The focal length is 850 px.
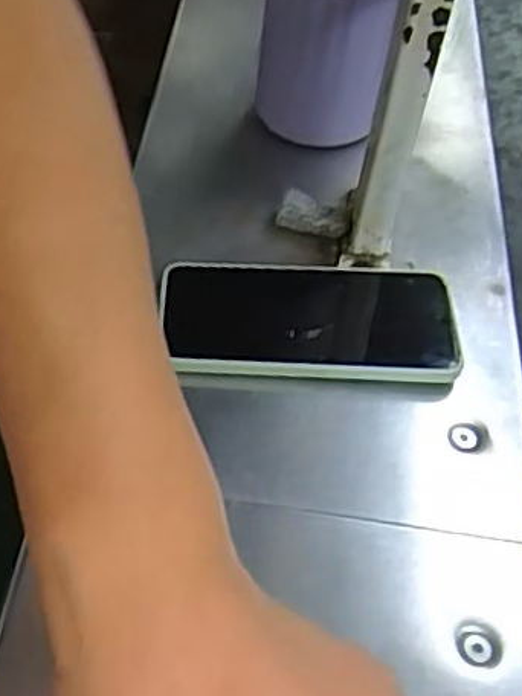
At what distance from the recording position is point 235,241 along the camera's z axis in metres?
0.532

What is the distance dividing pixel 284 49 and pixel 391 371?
0.235m

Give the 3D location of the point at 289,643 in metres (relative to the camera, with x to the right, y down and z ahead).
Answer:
(0.006, 0.068, 0.198)

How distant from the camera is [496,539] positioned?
0.421 m

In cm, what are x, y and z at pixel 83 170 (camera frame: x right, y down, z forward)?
(-4.4, -4.4, 20.7)

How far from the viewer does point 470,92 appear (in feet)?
2.136

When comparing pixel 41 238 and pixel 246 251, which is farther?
pixel 246 251

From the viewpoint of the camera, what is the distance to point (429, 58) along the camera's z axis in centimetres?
43.0

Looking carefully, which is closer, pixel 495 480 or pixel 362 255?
pixel 495 480

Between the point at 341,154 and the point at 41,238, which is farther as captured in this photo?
the point at 341,154

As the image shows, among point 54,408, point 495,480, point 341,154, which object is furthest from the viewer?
point 341,154

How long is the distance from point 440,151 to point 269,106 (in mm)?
122

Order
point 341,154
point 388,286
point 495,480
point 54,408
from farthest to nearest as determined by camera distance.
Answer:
point 341,154
point 388,286
point 495,480
point 54,408

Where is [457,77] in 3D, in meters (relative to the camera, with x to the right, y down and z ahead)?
(0.143, -0.202, 0.665)

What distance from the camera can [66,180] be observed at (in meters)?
0.204

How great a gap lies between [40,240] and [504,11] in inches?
26.83

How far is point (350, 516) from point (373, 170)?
0.191 metres

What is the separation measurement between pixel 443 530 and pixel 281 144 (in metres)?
0.305

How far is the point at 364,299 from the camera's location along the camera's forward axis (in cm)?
50.4

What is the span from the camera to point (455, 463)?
44.8 centimetres

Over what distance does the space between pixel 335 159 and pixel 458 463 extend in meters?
0.245

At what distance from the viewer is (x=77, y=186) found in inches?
8.04

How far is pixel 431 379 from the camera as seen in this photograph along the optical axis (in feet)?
1.534
